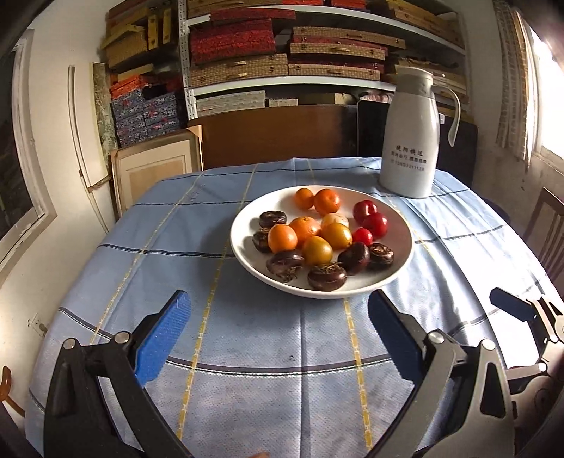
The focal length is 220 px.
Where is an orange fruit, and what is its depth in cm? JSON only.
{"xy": [282, 237], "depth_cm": 24.9}
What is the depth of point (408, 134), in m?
0.362
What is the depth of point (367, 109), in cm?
95.5
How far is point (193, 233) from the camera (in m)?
0.357
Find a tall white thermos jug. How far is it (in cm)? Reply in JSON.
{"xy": [410, 152], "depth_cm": 37.6}
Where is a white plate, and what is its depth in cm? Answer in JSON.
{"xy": [398, 237], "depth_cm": 27.7}
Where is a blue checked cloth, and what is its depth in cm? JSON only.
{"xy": [277, 381], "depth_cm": 16.1}
